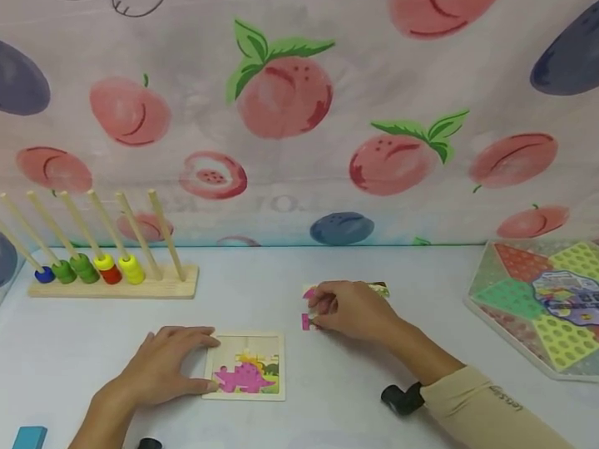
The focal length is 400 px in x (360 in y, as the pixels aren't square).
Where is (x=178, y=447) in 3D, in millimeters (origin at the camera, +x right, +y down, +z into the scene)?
(-145, 300, 448)

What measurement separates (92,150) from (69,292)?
0.277 metres

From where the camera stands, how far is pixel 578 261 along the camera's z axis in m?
0.680

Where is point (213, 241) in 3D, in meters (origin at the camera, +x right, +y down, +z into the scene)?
(-0.151, 0.034, 0.687)

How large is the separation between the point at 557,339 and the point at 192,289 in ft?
1.708

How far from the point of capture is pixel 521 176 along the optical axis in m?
0.594

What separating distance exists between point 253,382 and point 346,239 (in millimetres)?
302

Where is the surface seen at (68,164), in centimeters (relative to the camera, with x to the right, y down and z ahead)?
(-31.9, -9.2, 52.4)

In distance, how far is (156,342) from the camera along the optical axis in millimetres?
484

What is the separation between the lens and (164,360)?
1.503 feet

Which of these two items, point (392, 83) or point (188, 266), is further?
point (188, 266)

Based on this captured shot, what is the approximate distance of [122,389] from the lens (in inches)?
16.12

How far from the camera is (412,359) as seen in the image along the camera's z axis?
467mm

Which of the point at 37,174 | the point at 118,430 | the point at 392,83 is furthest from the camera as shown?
the point at 37,174

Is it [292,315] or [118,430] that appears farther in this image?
[292,315]

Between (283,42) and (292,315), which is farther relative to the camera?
(292,315)

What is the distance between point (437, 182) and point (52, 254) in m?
0.586

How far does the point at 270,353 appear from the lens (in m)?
0.552

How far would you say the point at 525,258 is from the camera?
0.684 metres

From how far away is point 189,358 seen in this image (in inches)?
21.16

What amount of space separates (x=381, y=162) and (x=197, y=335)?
353 millimetres

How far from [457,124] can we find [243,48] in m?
0.256

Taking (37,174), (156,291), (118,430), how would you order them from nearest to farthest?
1. (118,430)
2. (37,174)
3. (156,291)
